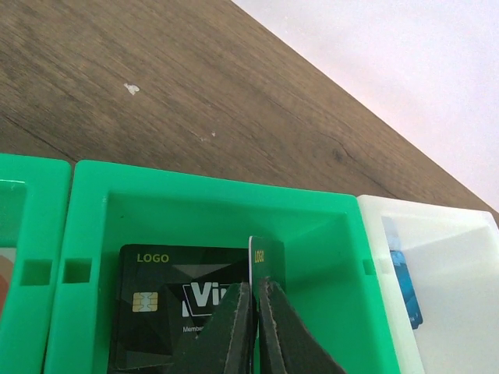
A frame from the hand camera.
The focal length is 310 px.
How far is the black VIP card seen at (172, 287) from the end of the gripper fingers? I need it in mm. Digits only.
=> 66
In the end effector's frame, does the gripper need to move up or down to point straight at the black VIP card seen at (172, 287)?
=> down
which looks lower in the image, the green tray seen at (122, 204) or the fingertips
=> the fingertips
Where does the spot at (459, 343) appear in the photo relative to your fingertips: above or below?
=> below
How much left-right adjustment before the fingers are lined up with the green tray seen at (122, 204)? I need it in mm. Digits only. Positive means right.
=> -46
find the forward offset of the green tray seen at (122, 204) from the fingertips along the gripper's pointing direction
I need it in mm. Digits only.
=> 22
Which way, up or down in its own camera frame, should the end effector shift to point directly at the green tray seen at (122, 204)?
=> up
